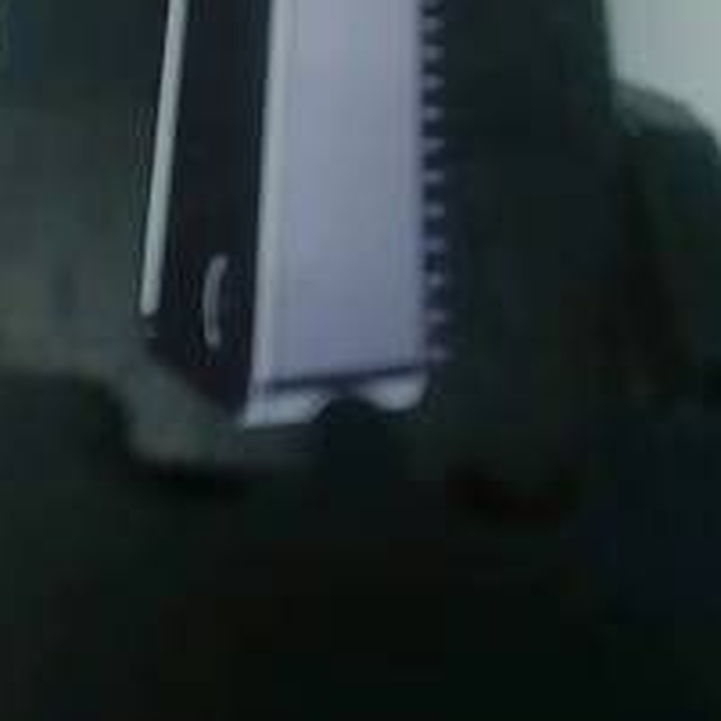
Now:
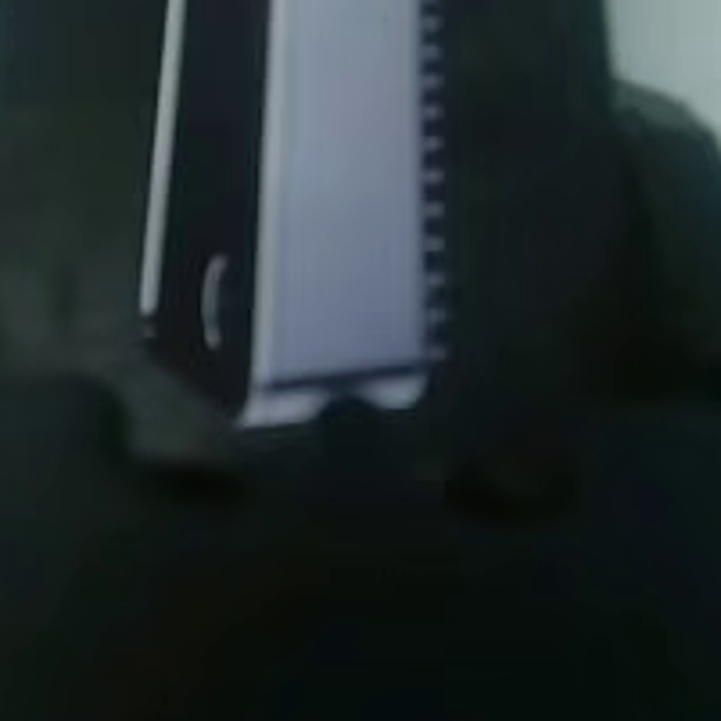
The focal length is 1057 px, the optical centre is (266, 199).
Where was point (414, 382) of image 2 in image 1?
moved
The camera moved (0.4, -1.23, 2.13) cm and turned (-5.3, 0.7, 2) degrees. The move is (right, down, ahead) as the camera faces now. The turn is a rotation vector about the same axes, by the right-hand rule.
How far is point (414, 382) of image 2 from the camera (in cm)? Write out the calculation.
In image 1: it moved, so can't triangulate
Estimated depth ≈ 8.0 cm
